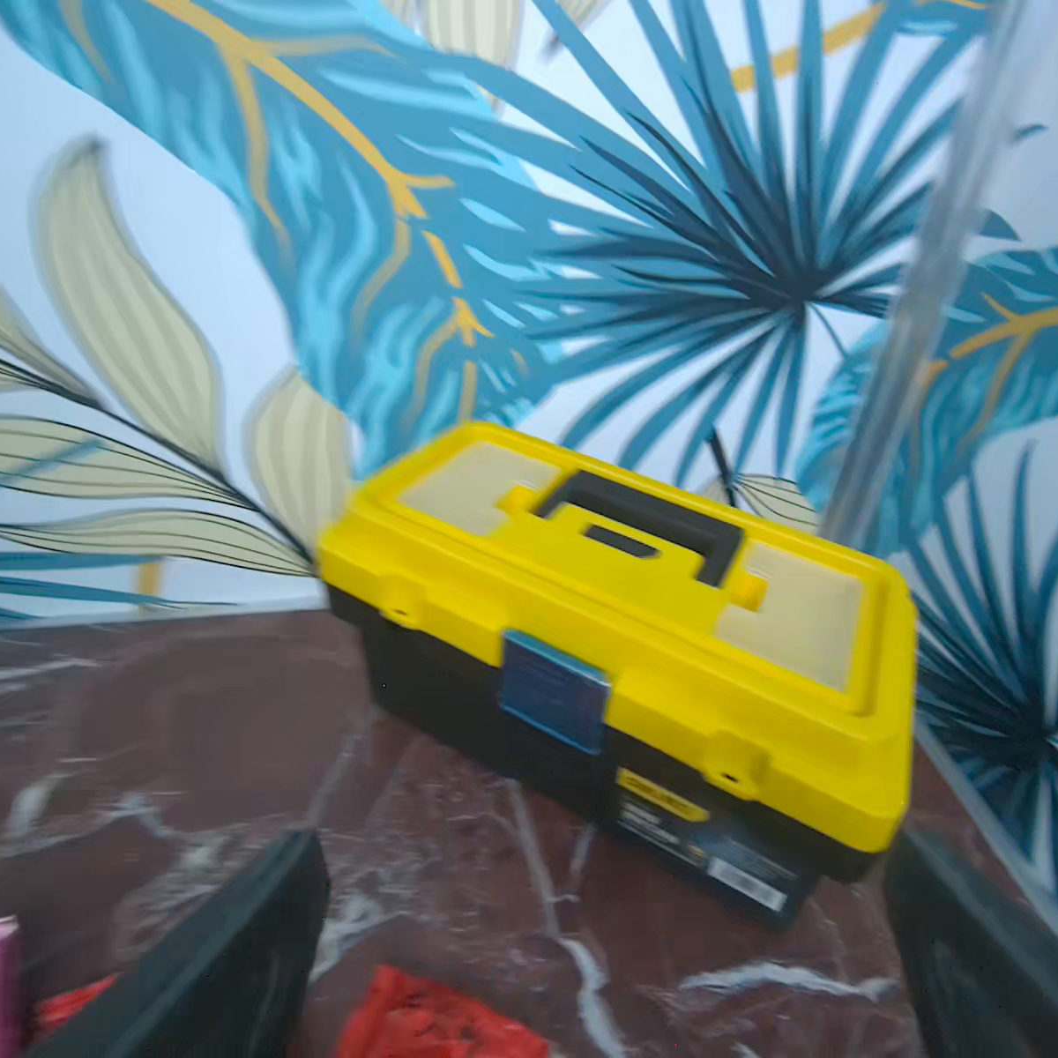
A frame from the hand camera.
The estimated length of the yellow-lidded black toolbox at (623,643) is thirty-four centimetres.
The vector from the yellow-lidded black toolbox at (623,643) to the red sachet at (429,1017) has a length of twenty centimetres.
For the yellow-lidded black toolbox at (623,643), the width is twenty-two centimetres.
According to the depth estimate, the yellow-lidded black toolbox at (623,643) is thirty-one centimetres from the camera.
